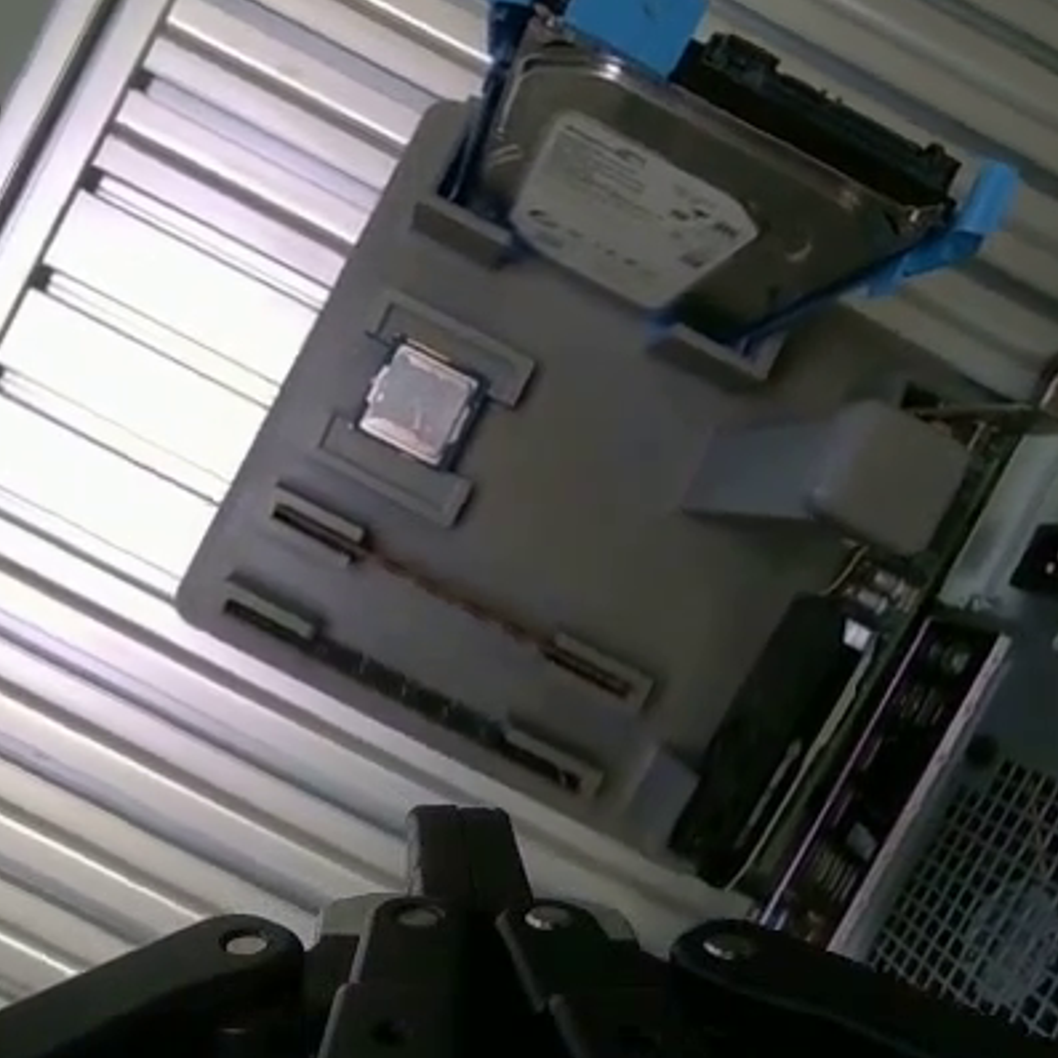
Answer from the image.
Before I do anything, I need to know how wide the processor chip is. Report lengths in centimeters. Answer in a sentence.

From the image, the width of the processor chip is estimated at 3.5 cm.

